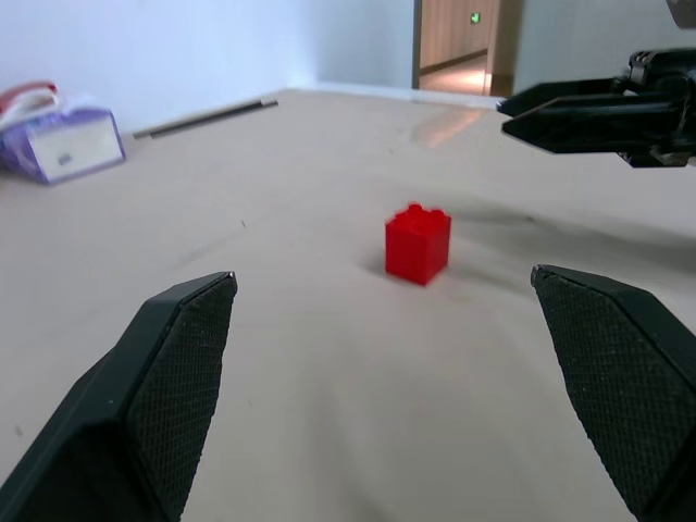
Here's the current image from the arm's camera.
> Give the pixel coordinates of the red cube.
(419, 243)
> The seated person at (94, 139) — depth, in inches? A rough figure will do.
Not in view.
